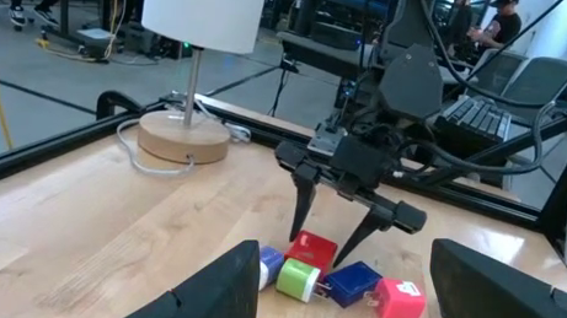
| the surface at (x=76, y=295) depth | 33 cm |
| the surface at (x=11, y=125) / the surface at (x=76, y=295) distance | 264 cm |
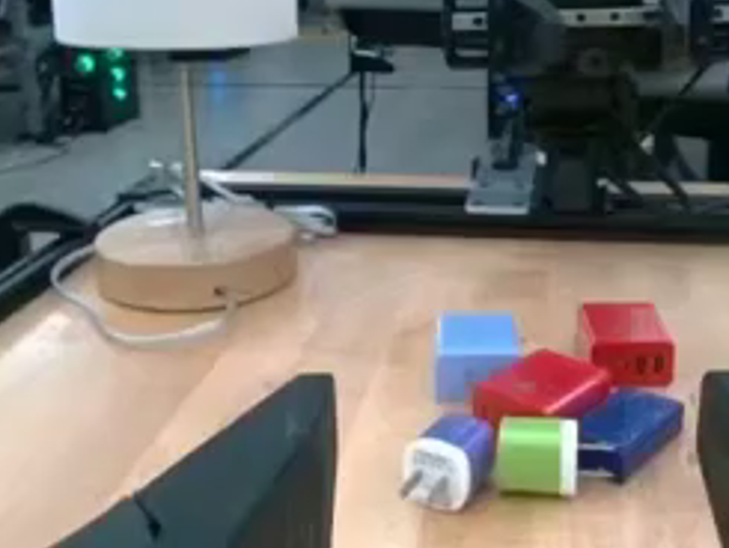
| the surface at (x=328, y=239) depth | 77 cm |
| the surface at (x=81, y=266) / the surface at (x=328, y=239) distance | 19 cm |
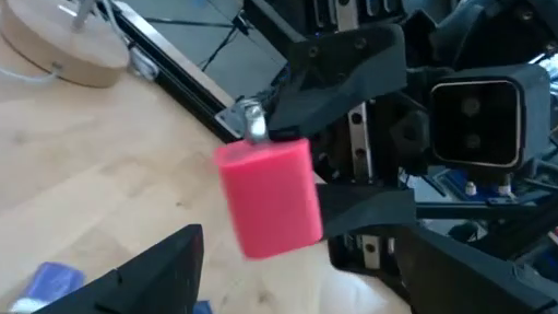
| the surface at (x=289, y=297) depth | 38 cm |
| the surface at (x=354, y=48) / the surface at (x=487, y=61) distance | 11 cm |
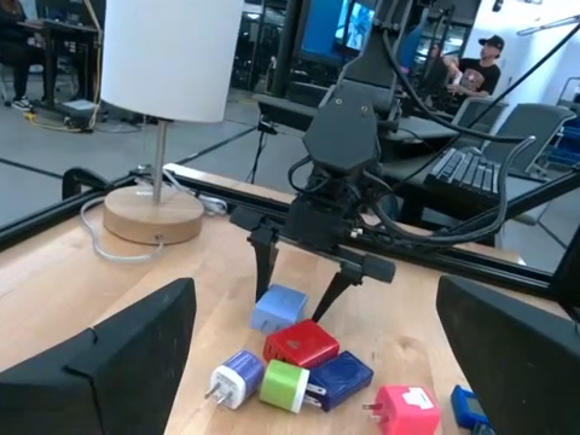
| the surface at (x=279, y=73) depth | 111 cm |
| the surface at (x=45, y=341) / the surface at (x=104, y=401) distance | 33 cm |
